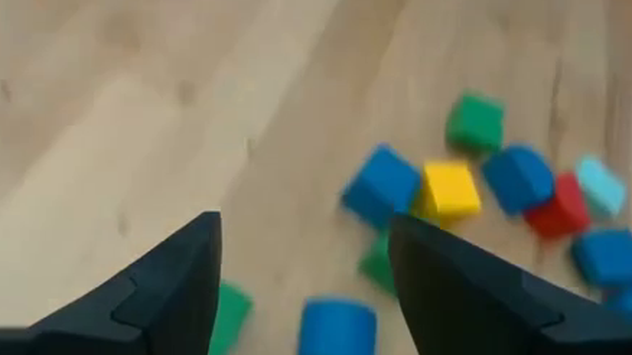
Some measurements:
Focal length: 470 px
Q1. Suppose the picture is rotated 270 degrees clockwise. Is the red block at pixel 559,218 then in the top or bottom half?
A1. Top.

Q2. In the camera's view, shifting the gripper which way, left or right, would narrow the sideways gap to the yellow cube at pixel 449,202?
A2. Right.

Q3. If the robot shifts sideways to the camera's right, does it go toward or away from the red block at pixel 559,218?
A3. Toward.

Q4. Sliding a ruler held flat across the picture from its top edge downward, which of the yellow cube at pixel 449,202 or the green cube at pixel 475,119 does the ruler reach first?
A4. The green cube.

